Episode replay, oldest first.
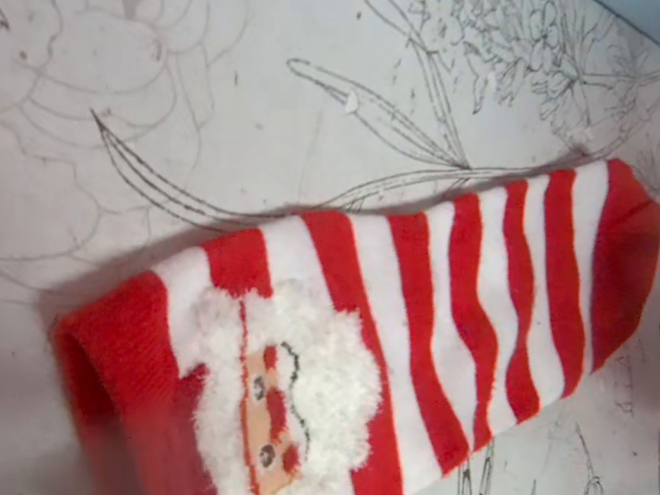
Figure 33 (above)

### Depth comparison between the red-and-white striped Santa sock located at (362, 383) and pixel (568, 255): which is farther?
pixel (568, 255)

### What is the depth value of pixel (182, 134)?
14 cm

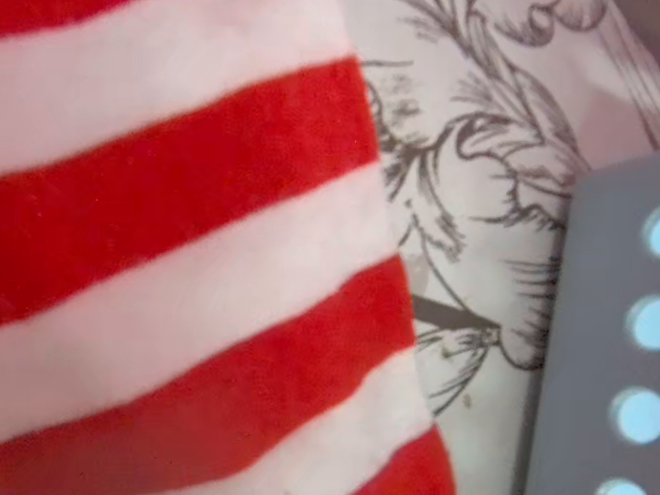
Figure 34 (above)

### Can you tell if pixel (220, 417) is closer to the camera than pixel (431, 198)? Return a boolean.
true

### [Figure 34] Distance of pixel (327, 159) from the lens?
10 cm

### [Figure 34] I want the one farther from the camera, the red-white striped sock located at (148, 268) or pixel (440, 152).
pixel (440, 152)

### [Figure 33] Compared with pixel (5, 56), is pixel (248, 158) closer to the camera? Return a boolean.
false

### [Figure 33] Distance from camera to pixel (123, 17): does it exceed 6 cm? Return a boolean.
true

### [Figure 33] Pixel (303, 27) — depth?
16 cm

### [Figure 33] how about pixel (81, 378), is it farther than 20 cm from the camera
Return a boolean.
false

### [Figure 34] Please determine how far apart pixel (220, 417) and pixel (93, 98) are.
4 cm

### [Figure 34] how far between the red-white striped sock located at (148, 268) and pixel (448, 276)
6 cm

